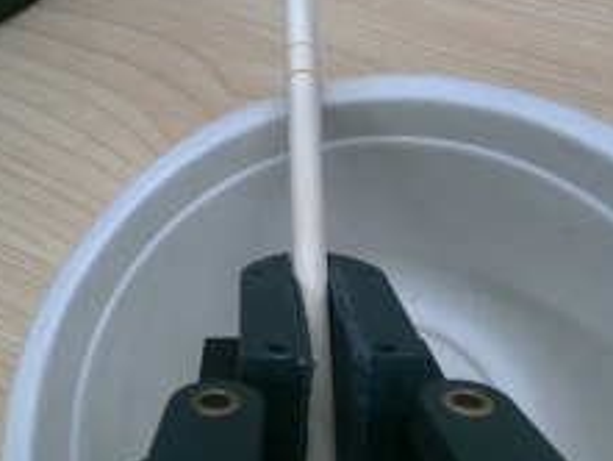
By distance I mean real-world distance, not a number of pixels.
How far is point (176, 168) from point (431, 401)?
0.202ft

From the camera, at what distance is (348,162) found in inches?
5.05

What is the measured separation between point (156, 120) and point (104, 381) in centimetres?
10.2

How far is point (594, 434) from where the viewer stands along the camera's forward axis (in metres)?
0.118

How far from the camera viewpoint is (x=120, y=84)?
20.3cm

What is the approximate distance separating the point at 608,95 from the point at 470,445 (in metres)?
0.151

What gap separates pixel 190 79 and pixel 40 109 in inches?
2.09

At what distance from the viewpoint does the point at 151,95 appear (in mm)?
200

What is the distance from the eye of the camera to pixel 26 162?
7.57 inches

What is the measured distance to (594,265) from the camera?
0.125 m

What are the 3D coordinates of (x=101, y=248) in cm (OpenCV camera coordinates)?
(-3.5, 0.3, 10.1)

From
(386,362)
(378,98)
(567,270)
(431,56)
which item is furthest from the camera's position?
(431,56)

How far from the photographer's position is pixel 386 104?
110 millimetres

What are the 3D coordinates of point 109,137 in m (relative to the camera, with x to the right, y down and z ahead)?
(-0.064, -0.030, 0.193)

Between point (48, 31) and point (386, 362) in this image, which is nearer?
point (386, 362)

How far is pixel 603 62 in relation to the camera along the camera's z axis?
0.615ft

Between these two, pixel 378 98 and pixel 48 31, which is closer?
pixel 378 98

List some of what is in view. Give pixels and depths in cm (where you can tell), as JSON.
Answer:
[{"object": "white paper bowl", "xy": [561, 267], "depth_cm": 13.1}, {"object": "pale wooden chopstick", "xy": [303, 143]}]
